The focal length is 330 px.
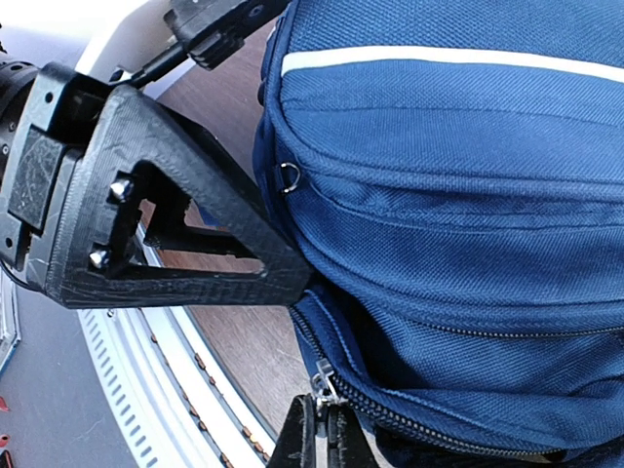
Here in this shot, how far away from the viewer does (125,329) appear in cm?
27.1

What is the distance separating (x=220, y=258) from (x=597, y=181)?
0.855 ft

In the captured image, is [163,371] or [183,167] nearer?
[183,167]

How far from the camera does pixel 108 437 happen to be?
0.226 m

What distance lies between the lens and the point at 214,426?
0.211 m

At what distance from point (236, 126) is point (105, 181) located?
0.296m

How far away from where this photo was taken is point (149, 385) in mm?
239

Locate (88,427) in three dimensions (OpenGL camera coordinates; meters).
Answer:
(-0.230, -0.197, -0.236)

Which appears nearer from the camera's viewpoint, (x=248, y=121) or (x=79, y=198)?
(x=79, y=198)

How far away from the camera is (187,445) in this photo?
208mm

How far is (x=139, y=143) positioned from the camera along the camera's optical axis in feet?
0.227

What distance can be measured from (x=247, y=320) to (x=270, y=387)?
5.5cm

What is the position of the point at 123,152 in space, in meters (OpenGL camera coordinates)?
(-0.046, 0.019, -0.068)

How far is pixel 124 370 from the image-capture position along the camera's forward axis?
253mm

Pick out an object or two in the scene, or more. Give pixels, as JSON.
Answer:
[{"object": "bag", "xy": [468, 195]}]

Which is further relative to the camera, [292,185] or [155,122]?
[292,185]

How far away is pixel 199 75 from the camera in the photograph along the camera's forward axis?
1.407 feet
